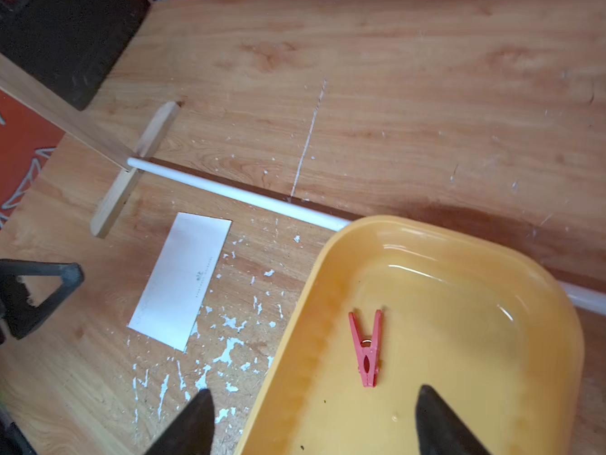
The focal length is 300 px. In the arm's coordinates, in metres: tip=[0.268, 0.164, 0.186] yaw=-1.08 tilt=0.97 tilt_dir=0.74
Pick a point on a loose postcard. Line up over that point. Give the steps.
Loose postcard: at (185, 278)
Spot straight below the gripper: (392, 398)
Gap right in the image ~ -0.232 m
Gap up in the image ~ 0.116 m
Image right, in the arm's axes = (cos(yaw), sin(yaw)) = (cos(-1.08), sin(-1.08)) = (0.471, -0.882)
Image up, in the arm's axes = (-sin(yaw), cos(yaw)) = (0.882, 0.471)
Move = gap right * image right + gap up * image up = -0.232 * (0.471, -0.882) + 0.116 * (0.882, 0.471) = (-0.007, 0.259) m
New position = tip + move = (0.268, 0.164) + (-0.007, 0.259) = (0.261, 0.423) m
Length of the move = sqrt((-0.007)**2 + 0.259**2) = 0.259 m
Lined up before moving (within 0.02 m)? 0.259 >= 0.02, so no
